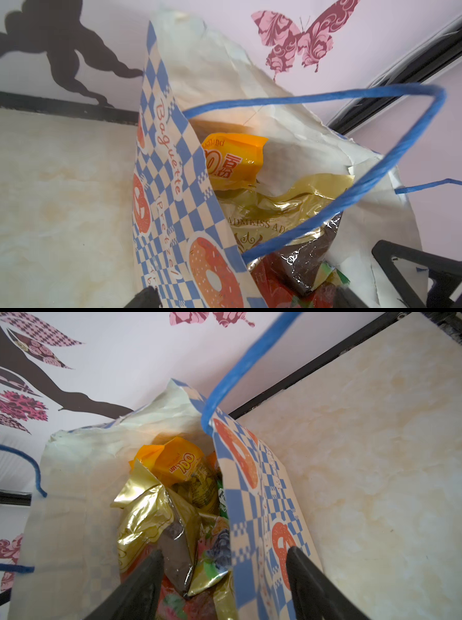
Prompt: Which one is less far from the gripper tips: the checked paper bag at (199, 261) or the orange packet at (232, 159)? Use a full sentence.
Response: Weighing the checked paper bag at (199, 261) against the orange packet at (232, 159), the one closer to the hand is the checked paper bag.

